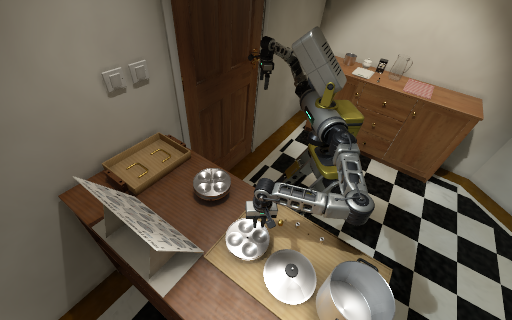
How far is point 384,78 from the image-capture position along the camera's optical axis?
2.282 m

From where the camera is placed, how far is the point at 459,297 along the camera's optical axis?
1637mm

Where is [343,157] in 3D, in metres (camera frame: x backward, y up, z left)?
(-0.847, 0.009, -0.311)

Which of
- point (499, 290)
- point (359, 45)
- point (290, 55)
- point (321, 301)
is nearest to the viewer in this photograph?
point (321, 301)

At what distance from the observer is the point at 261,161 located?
2.466m

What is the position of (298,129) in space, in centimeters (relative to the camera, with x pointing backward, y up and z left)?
(-293.9, 37.7, -52.5)

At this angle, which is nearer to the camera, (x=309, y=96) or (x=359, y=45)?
(x=309, y=96)

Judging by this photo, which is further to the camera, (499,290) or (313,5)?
(313,5)

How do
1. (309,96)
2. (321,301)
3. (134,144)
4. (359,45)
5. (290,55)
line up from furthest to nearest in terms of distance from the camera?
(359,45), (290,55), (134,144), (309,96), (321,301)

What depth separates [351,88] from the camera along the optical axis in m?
2.335

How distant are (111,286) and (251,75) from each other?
1.761 metres

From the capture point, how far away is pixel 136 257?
0.868m

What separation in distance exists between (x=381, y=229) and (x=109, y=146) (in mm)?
2045

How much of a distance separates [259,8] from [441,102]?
1.679 m

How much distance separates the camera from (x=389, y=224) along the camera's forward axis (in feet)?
6.650

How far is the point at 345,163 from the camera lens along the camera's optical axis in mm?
824

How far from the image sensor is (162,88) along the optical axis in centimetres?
124.8

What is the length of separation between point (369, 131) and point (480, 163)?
44.78 inches

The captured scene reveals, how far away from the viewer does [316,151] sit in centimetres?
132.3

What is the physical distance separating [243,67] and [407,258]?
1.902 meters

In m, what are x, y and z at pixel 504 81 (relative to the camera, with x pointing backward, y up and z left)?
(-1.984, 0.654, -2.071)

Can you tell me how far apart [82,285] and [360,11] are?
10.184ft
